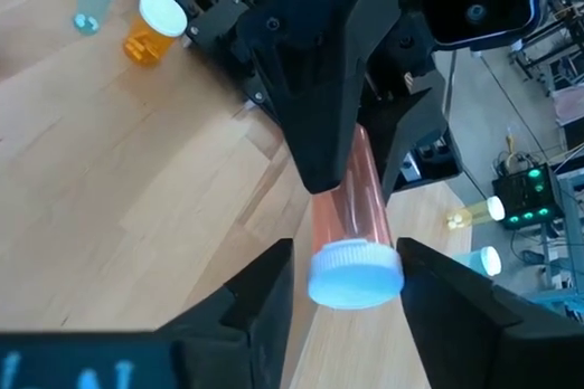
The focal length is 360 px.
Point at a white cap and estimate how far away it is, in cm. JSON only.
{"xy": [356, 275], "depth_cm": 9.9}
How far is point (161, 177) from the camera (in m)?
0.370
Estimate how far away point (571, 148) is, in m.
4.568
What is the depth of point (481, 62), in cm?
447.4
